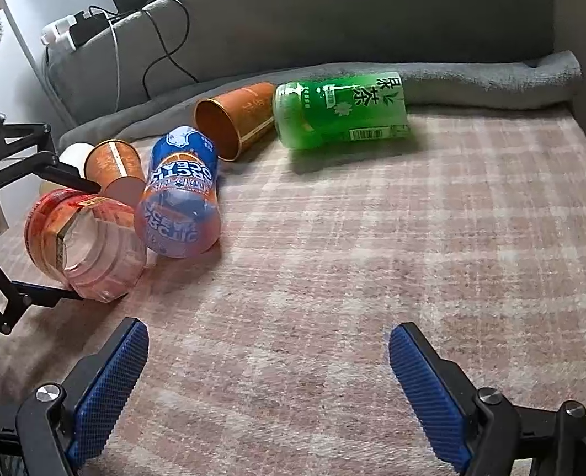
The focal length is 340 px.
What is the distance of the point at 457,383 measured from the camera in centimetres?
7.9

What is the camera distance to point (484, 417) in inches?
2.57

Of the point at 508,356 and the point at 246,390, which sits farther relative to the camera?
the point at 246,390

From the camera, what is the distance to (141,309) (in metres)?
0.229

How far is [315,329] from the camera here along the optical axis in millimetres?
184

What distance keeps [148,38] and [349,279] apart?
1.478 ft

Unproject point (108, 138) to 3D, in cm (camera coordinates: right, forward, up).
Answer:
(-31.6, 50.6, 17.3)

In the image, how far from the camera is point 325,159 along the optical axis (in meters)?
0.304

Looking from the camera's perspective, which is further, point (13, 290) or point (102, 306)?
point (102, 306)

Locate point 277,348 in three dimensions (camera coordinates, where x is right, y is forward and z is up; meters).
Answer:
(-0.008, 0.181, -0.061)

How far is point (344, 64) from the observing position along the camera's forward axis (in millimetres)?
342

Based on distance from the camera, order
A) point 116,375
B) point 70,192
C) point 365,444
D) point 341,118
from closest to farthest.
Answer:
1. point 116,375
2. point 365,444
3. point 70,192
4. point 341,118

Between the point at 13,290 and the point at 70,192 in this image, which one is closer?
the point at 13,290

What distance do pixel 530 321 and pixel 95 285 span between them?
282mm

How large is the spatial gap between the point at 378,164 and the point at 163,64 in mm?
365

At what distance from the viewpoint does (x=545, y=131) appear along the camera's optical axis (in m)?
0.245

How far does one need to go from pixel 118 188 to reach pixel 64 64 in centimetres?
41.5

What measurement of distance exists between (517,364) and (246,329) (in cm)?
15.3

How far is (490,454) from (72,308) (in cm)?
30.8

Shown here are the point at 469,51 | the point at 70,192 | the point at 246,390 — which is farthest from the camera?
the point at 469,51

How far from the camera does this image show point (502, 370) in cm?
13.4

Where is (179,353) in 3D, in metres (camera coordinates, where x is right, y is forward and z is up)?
(-0.070, 0.194, -0.072)

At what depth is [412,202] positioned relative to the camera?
0.774ft
